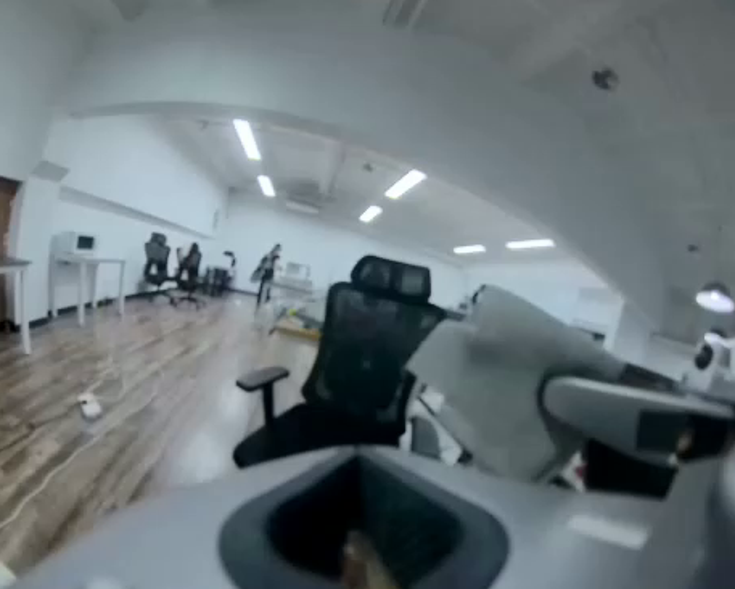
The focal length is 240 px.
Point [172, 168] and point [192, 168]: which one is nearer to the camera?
point [172, 168]

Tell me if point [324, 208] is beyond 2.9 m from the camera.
Yes.

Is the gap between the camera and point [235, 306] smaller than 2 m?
No.

